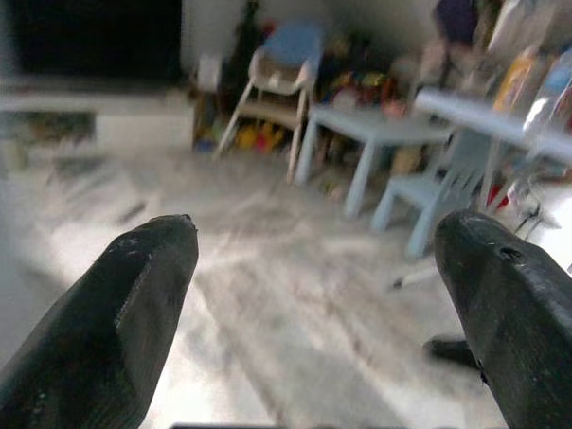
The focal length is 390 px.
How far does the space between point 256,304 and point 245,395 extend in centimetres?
34.1

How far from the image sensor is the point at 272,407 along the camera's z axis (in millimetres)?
964

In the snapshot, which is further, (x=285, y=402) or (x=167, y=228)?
(x=285, y=402)

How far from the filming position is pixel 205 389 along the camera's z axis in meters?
0.980

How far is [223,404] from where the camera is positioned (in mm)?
952

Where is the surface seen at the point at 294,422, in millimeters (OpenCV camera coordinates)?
(20, 508, 940)

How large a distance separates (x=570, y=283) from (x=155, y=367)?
0.250ft

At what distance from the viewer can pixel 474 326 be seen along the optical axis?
3.13 inches

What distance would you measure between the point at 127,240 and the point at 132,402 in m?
0.030

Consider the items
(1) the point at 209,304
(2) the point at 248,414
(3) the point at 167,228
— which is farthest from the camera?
(1) the point at 209,304

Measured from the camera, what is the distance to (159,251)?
7.5cm

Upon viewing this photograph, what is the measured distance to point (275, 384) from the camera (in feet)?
3.360

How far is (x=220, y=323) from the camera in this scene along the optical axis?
118.1 cm

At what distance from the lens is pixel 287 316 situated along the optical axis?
1.257 metres

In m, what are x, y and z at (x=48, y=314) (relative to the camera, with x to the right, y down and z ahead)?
(-0.037, 0.016, 0.061)

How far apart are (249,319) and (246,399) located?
0.909 feet

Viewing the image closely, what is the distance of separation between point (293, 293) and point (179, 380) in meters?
0.502

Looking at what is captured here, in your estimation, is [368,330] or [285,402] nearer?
[285,402]

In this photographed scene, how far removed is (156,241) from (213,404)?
3.275ft

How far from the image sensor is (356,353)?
1.166 m

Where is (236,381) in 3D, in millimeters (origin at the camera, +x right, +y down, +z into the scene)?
(-130, 437, 1014)

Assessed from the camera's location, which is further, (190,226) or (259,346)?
(259,346)

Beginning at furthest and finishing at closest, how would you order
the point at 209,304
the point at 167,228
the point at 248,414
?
the point at 209,304, the point at 248,414, the point at 167,228
